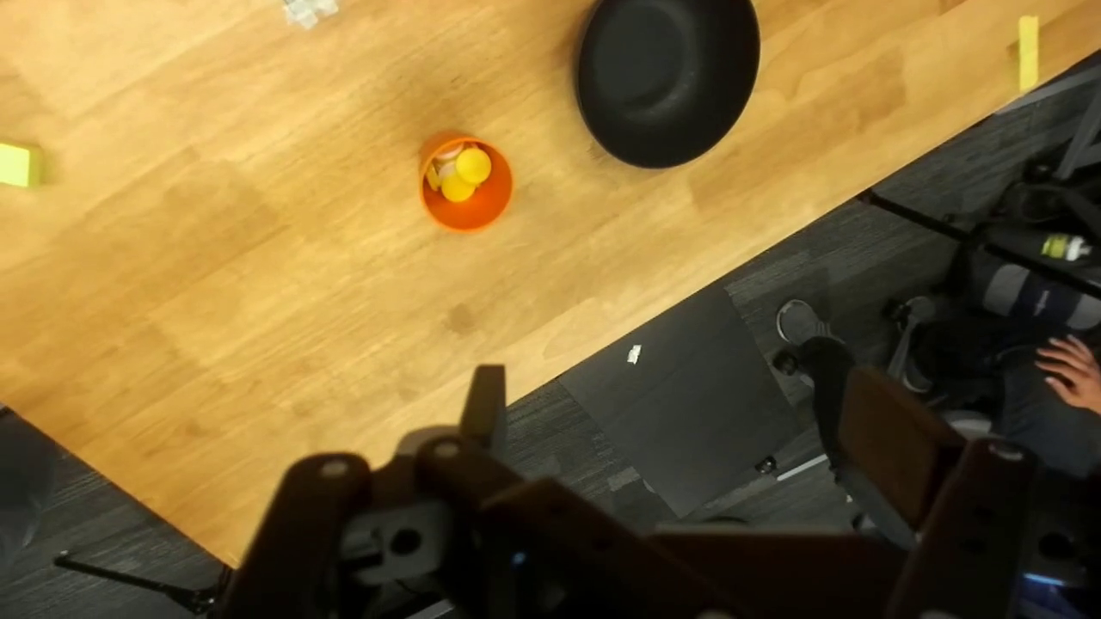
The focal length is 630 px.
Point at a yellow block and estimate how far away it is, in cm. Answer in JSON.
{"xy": [21, 160], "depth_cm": 45.5}
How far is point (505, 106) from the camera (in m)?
0.57
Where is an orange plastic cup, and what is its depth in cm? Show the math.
Position in the image: (468, 216)
Endpoints: (463, 231), (469, 135)
Apparent size = sqrt((469 - 463)^2 + (231 - 135)^2) = 96 px
Physical size: about 8.5 cm
Distance = focal length * physical size / apparent size = 630 * 8.5 / 96 = 55.8 cm
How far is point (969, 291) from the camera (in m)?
1.78
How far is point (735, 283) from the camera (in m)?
1.69
